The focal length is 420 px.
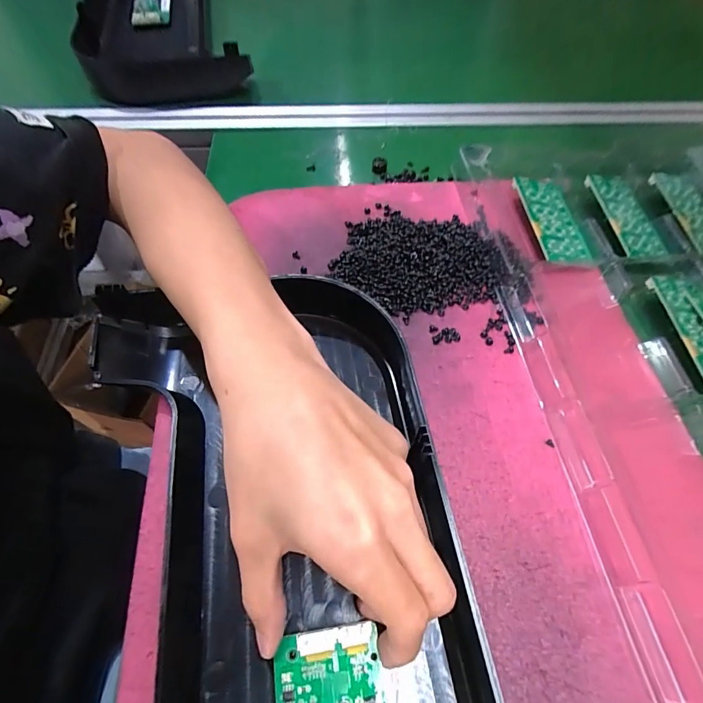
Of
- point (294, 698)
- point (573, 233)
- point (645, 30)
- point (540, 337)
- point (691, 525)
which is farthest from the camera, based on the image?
point (645, 30)

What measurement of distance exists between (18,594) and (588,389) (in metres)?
0.45

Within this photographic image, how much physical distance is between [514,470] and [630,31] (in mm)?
1199

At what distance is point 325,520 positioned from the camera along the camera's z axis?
15.7 cm

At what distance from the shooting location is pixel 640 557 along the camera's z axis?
23.1 cm

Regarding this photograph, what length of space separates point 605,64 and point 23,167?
1240 millimetres

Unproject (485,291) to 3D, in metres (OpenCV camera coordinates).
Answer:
(0.102, -0.045, 0.320)

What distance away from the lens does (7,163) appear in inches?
9.05

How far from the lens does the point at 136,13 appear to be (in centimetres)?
58.2

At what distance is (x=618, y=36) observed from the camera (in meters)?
0.96

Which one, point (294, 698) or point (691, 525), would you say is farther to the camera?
point (691, 525)

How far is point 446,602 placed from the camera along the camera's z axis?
176 mm

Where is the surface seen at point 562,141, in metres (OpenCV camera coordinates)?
(0.220, -0.219, 0.439)

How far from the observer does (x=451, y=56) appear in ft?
2.15

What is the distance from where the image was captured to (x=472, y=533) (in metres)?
0.23

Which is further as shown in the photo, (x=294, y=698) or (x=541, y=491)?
(x=541, y=491)

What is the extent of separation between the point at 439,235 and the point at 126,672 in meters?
0.33

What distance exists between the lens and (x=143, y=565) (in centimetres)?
22.0

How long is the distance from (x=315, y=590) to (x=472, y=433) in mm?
129

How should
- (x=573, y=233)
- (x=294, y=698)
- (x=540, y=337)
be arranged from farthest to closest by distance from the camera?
(x=573, y=233) > (x=540, y=337) > (x=294, y=698)

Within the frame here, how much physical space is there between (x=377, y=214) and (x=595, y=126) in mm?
289

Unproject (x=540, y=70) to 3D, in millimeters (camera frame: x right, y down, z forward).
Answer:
(407, -605, 908)
